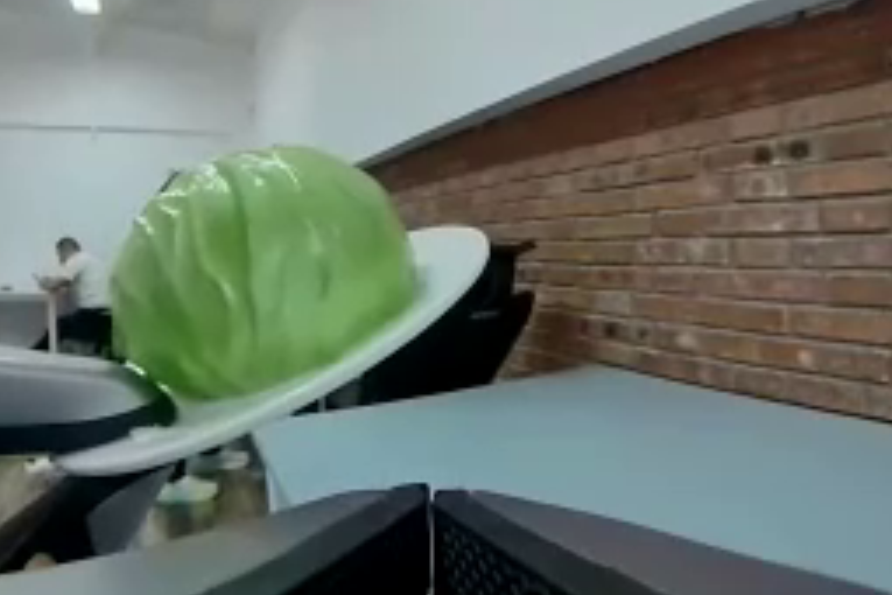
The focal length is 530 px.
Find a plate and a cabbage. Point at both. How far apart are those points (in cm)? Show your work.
Plate: at (166, 446), depth ≈ 11.5 cm
Cabbage: at (260, 264), depth ≈ 12.8 cm
Difference in the image plane ≈ 4.9 cm
Depth difference = 12.8 − 11.5 = 1.3 cm
Total distance = √(difference in the image plane² + depth difference²) = √(4.9² + 1.3²) = 5.1 cm
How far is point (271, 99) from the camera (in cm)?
392.2
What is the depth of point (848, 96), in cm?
69.5
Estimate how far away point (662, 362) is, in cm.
102.5
